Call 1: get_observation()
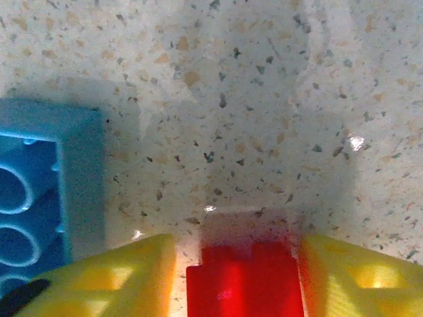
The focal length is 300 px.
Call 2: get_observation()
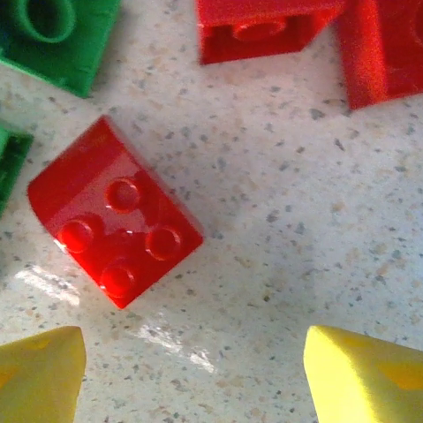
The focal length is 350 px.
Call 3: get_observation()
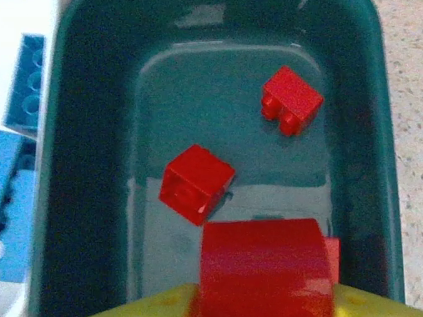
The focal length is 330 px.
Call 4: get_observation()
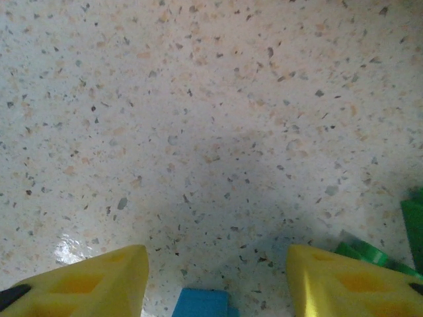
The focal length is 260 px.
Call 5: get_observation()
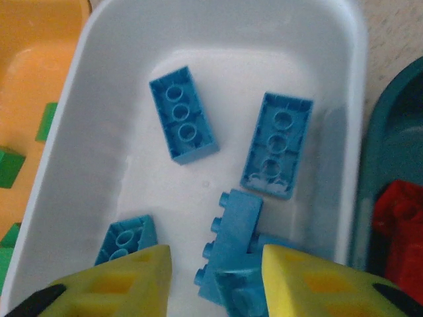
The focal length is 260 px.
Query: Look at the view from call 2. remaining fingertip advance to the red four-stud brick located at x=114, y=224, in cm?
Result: 1.2 cm
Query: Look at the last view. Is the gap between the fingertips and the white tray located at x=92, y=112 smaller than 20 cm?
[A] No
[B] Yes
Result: B
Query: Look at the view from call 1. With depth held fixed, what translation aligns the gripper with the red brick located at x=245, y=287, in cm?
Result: right: 0.3 cm, down: 0.3 cm
